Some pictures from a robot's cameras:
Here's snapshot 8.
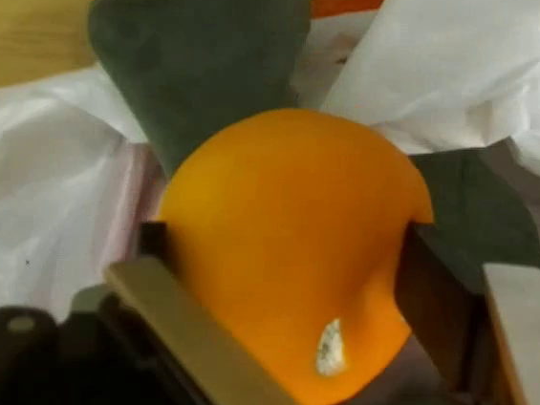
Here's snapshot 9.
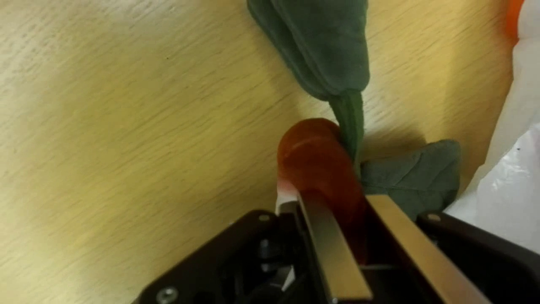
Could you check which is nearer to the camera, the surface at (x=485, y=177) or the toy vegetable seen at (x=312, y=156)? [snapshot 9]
toy vegetable seen at (x=312, y=156)

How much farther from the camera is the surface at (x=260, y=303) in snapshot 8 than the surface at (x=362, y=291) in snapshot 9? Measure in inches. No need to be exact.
3

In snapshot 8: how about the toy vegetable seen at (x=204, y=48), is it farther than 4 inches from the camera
yes

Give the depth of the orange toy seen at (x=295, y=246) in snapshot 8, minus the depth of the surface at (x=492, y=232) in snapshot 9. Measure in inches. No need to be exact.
-4

